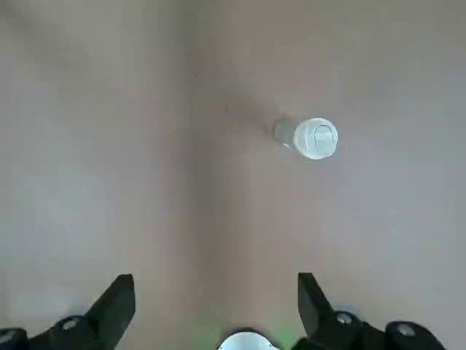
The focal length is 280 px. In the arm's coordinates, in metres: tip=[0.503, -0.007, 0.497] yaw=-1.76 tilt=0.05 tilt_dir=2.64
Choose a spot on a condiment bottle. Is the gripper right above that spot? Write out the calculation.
Condiment bottle: at (310, 136)
Going straight down, the gripper lands at: (234, 164)
Gap right in the image ≈ 0.111 m
Gap up in the image ≈ 0.067 m
Image right, in the arm's axes = (cos(yaw), sin(yaw)) = (cos(-1.76), sin(-1.76)) = (-0.188, -0.982)
Image up, in the arm's axes = (-sin(yaw), cos(yaw)) = (0.982, -0.188)
Move = gap right × image right + gap up × image up = 0.111 × (-0.188, -0.982) + 0.067 × (0.982, -0.188) = (0.045, -0.122) m
New position = tip + move = (0.503, -0.007) + (0.045, -0.122) = (0.548, -0.129) m
Length of the move = √(0.045² + (-0.122)²) = 0.130 m
Lined up (within 0.02 m)? 0.130 ≥ 0.02, so no
